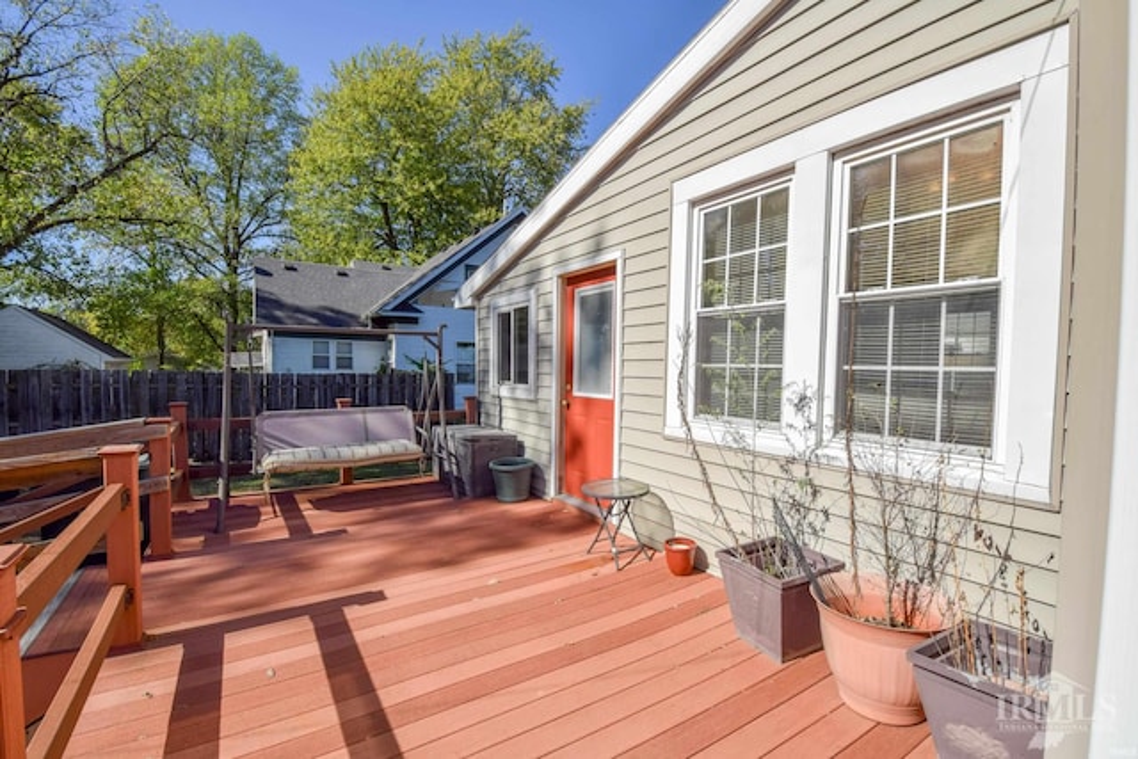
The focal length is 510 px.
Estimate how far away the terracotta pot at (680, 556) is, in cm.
315.4
